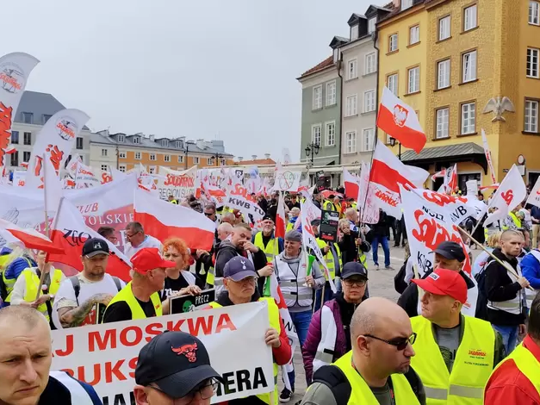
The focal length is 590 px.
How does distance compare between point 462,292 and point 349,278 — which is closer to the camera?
point 462,292

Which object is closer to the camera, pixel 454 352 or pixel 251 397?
pixel 454 352

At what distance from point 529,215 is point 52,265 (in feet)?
50.9

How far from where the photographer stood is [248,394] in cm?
418

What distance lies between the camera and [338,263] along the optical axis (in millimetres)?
8448

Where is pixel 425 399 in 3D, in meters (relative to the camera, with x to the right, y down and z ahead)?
(0.79, 1.00, 2.97)

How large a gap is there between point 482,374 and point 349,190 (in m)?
13.7

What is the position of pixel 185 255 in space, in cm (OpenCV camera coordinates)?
(-84, 53, 590)

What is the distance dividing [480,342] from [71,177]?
1761cm

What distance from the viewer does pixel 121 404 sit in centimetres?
405

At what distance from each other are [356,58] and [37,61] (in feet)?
129

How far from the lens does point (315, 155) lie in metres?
51.1

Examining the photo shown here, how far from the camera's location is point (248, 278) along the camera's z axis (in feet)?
15.1

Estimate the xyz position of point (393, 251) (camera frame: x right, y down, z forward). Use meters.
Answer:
(4.20, 1.66, 20.01)

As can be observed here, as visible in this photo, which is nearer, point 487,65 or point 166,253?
point 166,253

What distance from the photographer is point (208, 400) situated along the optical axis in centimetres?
232

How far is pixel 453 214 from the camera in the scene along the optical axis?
6960 mm

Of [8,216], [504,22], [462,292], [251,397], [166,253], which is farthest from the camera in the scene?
[504,22]

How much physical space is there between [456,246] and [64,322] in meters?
3.43

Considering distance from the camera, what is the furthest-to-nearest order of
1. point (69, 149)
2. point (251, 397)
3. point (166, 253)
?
point (69, 149)
point (166, 253)
point (251, 397)

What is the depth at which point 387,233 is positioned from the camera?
1583cm

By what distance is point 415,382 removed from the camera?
9.74 ft

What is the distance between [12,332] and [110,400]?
1.71 m
